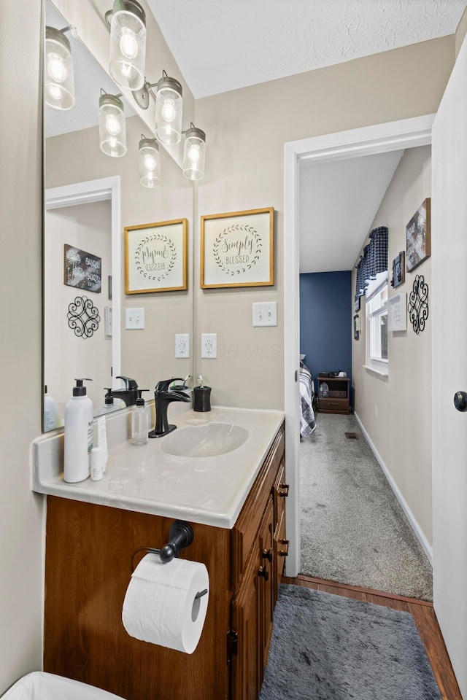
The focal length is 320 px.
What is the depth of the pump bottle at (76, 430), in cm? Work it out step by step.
Endpoints: (79, 378), (78, 482)
Real size ~ 25.8 cm
Size in pixels = sqrt((79 - 78)**2 + (482 - 378)**2) = 104 px
Distance = focal length * real size / size in pixels = 320 * 25.8 / 104 = 79.4 cm
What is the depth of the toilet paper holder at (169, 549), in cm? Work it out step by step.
Endpoints: (132, 572), (192, 528)
Real size ~ 15.3 cm
Size in pixels = sqrt((192 - 132)**2 + (572 - 528)**2) = 74 px
Distance = focal length * real size / size in pixels = 320 * 15.3 / 74 = 66.2 cm
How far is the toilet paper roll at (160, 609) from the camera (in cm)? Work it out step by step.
Endpoints: (177, 557), (155, 645)
Real size ~ 16.3 cm
Size in pixels = sqrt((177 - 155)**2 + (645 - 557)**2) = 91 px
Distance = focal length * real size / size in pixels = 320 * 16.3 / 91 = 57.3 cm
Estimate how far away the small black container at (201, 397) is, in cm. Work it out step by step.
Endpoints: (201, 386), (201, 412)
Real size ~ 13.6 cm
Size in pixels = 412 - 386 = 26 px
Distance = focal length * real size / size in pixels = 320 * 13.6 / 26 = 167.4 cm
